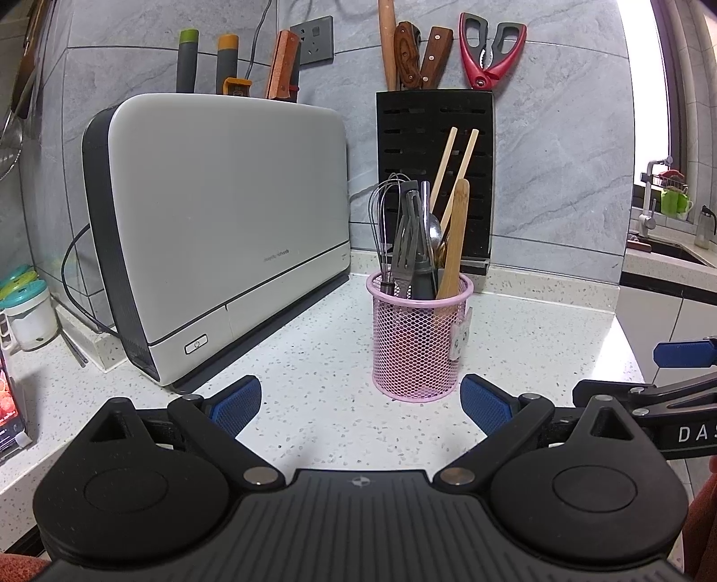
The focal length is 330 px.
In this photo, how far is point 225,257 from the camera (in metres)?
0.33

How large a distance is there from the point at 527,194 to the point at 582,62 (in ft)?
0.81

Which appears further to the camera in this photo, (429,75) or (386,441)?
(429,75)

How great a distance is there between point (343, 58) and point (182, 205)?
1.290 feet

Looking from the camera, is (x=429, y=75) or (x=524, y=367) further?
(x=429, y=75)

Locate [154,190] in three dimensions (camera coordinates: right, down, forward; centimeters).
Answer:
(-17.7, -9.8, 24.2)

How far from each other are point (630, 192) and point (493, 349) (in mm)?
344

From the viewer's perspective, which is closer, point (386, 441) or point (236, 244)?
point (386, 441)

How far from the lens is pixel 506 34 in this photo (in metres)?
0.34

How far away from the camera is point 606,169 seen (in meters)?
0.37

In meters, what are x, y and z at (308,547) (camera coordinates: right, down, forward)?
(-0.008, 0.041, 0.044)

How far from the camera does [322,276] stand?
19.37 inches

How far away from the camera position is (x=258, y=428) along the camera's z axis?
26.0cm

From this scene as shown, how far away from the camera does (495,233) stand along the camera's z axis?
0.49m

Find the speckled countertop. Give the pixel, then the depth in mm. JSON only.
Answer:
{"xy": [314, 358], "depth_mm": 353}

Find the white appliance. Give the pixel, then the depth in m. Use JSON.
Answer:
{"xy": [224, 224], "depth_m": 0.321}

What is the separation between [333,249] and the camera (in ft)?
1.66

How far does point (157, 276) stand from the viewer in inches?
10.46

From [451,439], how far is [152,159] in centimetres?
34.4
